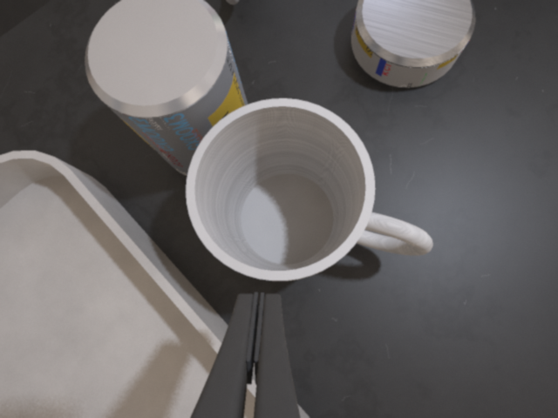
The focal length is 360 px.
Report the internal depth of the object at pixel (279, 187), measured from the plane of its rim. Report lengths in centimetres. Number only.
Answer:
8.7
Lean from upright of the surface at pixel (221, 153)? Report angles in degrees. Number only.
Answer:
2
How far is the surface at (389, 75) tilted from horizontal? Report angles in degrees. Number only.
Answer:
90
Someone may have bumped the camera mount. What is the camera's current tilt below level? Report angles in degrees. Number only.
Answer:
77
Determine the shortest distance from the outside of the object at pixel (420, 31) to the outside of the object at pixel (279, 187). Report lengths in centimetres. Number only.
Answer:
8.6
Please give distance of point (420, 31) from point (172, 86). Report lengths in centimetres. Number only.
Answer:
18.4
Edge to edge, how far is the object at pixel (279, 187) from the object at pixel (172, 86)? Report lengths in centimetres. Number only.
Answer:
0.7
